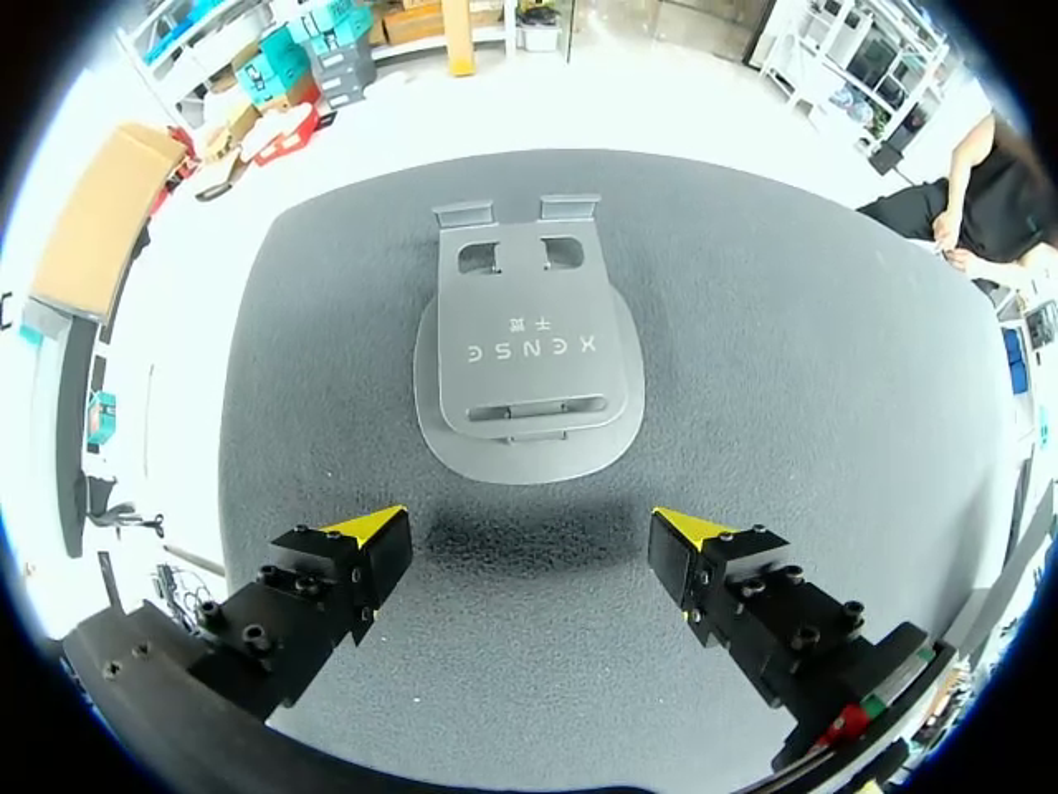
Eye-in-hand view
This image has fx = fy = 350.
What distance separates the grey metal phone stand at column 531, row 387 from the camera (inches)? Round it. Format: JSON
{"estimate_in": 4}
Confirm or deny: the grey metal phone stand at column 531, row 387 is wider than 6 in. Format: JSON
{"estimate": false}
